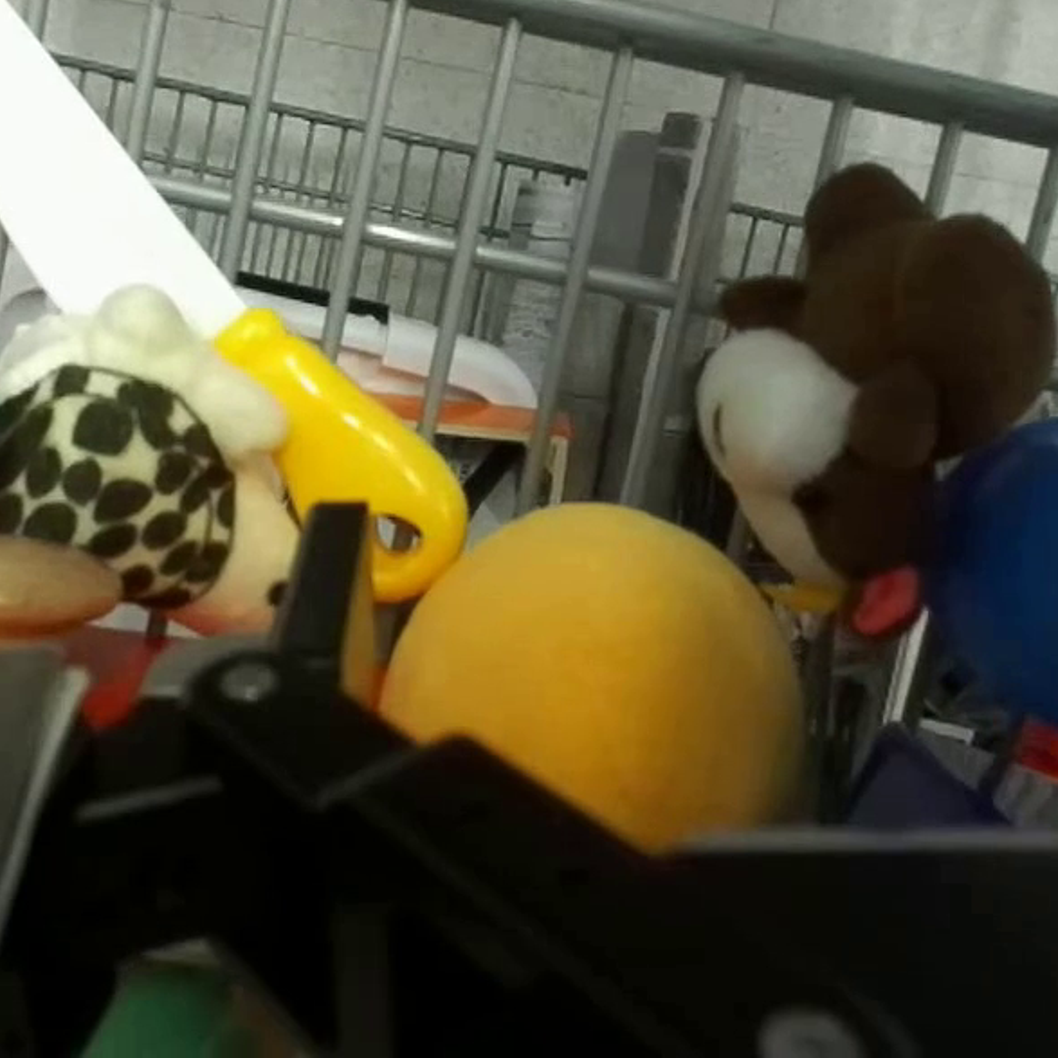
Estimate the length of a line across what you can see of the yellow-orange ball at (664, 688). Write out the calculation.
True size ~ 6.2 cm
Edge pixels: (436, 580), (799, 753)
Size in pixels = sqrt((799 - 436)**2 + (753 - 580)**2) = 402 px
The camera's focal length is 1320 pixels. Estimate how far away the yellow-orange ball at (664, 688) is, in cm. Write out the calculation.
Depth = focal length * true size / size in pixels = 1320 * 6.2 / 402 = 20.4 cm
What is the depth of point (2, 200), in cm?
22.5
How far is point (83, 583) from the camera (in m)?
0.196
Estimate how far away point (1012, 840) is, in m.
0.098
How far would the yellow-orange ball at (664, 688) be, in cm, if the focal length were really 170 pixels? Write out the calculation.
Depth = focal length * true size / size in pixels = 170 * 6.2 / 402 = 2.6 cm
